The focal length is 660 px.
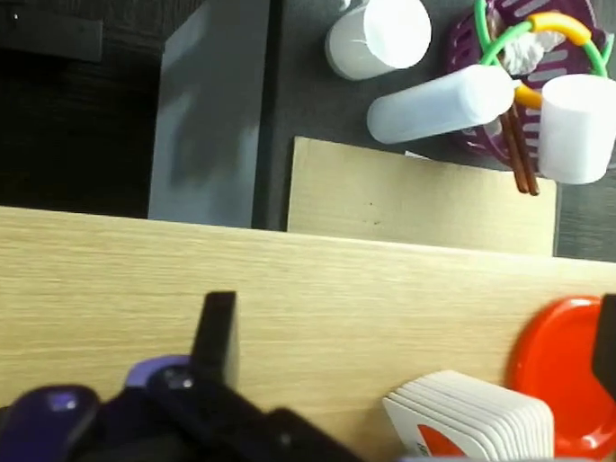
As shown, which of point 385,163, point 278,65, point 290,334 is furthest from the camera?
point 385,163

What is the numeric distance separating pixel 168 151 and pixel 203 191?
0.727 feet

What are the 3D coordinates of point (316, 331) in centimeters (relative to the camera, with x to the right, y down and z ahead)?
(0.5, 6.5, 42.4)

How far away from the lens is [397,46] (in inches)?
23.66

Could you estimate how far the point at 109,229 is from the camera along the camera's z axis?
36.6 centimetres

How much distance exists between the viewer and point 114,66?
1104mm

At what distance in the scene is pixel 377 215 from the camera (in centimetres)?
69.6

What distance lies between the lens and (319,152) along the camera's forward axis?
66.3cm

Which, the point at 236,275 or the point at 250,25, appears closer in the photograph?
the point at 236,275

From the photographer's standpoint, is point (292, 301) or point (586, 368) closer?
point (292, 301)

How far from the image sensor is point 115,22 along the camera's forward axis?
1.103 meters

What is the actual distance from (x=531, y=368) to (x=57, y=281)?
13.39 inches

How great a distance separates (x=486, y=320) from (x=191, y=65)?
62.8cm

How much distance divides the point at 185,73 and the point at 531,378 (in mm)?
687

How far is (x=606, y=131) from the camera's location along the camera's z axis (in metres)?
0.626

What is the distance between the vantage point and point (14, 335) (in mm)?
348

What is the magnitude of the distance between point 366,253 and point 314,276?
0.041 metres

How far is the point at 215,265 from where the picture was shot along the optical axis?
0.394 meters

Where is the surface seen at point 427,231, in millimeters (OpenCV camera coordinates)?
(131, 1, 725)

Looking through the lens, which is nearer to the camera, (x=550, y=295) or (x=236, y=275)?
(x=236, y=275)

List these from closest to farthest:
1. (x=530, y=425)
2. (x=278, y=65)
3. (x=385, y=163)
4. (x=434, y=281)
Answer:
(x=530, y=425)
(x=434, y=281)
(x=278, y=65)
(x=385, y=163)

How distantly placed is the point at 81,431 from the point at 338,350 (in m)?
0.340

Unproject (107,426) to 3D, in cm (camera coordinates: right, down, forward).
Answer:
(-3.3, 3.2, 10.9)
